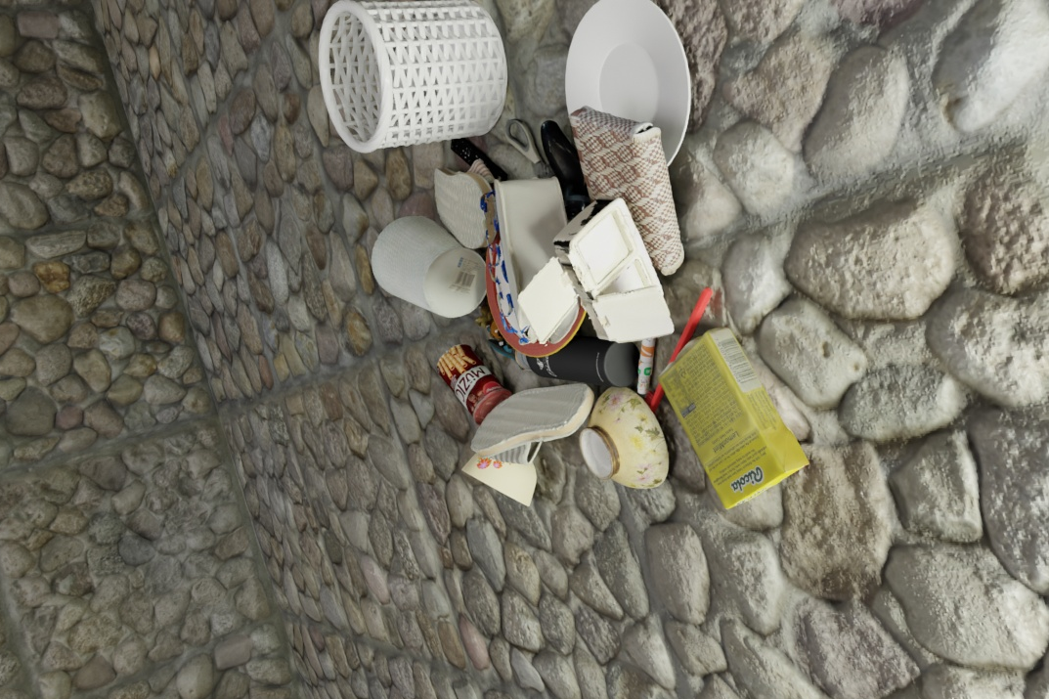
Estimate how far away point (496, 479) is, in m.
1.345
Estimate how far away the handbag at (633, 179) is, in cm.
101.0
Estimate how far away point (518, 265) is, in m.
1.042
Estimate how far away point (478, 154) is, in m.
1.294
